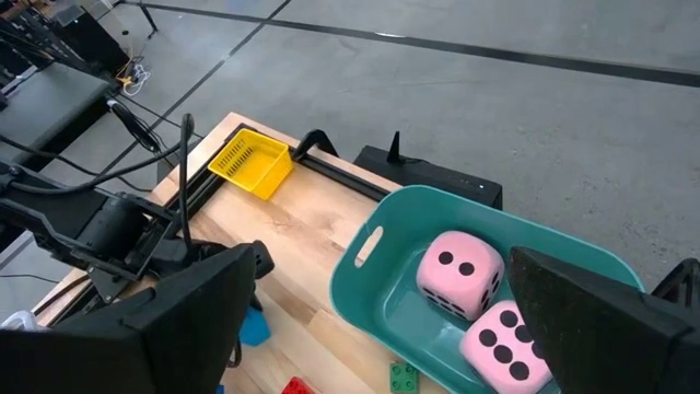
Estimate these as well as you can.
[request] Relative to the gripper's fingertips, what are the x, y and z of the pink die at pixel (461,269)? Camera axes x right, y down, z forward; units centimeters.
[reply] (11.7, 6.3, 29.8)
